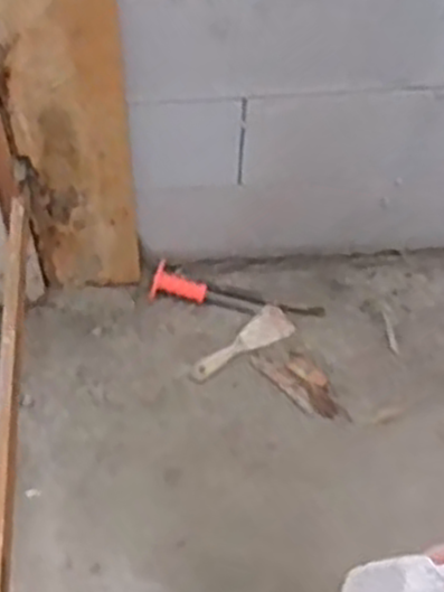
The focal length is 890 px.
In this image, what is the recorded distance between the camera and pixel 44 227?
1454 millimetres

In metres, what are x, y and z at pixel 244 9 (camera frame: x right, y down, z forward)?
(0.029, -0.379, 1.156)

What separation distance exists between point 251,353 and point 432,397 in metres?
0.308

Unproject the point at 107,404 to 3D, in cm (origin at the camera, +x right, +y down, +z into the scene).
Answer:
(-19.6, 18.4, 151.6)

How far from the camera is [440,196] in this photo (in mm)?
1536

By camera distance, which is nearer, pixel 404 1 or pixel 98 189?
pixel 404 1

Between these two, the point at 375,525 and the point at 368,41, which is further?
the point at 375,525

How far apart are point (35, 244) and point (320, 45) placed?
581mm

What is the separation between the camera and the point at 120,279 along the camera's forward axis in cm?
158.7

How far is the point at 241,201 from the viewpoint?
59.31 inches

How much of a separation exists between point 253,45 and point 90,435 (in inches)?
26.99

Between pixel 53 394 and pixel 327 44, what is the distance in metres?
0.729

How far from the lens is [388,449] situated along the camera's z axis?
4.872ft

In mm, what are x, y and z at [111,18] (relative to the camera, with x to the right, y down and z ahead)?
(-144, -361, 1124)

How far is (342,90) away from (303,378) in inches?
19.57

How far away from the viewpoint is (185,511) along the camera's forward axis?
4.687 feet

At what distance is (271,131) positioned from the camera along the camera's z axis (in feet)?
4.504

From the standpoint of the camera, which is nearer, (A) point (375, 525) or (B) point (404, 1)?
(B) point (404, 1)

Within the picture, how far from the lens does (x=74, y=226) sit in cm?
144.6

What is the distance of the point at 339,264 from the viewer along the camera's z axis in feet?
5.437

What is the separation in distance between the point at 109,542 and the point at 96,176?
0.565 metres
